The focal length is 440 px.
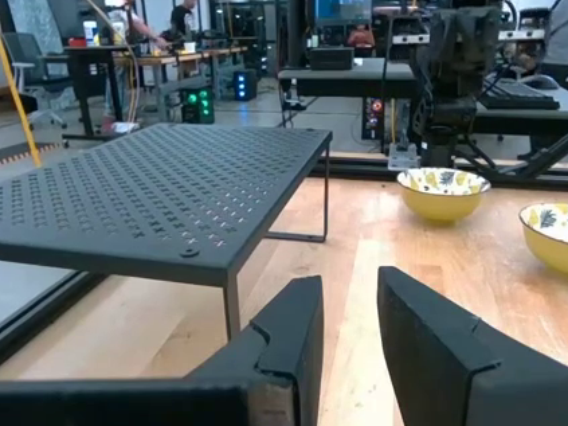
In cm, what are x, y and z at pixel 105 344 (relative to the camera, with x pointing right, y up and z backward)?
(-14.6, -10.8, -36.4)

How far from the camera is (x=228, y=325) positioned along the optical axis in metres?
0.24

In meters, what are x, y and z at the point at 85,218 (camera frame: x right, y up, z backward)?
(-0.117, -0.003, -0.262)

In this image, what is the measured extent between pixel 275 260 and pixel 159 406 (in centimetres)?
45.4

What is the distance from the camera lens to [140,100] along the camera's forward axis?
13.537 feet

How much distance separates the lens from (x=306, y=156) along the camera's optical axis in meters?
0.39

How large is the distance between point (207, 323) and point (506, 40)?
1.498 feet

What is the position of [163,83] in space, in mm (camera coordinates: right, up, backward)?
(-1042, 1118, -3791)

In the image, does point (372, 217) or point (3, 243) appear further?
point (372, 217)

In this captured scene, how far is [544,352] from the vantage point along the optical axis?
0.33 meters

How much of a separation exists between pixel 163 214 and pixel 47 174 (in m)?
0.14

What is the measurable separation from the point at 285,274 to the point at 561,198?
1.504 feet

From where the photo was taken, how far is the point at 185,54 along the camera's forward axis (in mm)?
3642

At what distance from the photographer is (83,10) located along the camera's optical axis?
359.1 centimetres

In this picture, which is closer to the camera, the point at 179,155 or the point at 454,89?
the point at 179,155

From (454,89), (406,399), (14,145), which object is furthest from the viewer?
(14,145)

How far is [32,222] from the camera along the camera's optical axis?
259 mm

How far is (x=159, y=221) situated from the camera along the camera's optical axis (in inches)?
10.18

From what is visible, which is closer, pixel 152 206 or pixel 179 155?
pixel 152 206

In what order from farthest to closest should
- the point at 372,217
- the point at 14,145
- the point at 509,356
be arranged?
1. the point at 14,145
2. the point at 372,217
3. the point at 509,356

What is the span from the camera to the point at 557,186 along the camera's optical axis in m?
0.66

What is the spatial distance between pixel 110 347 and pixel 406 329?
33.5 cm

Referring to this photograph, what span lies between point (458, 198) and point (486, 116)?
0.55m
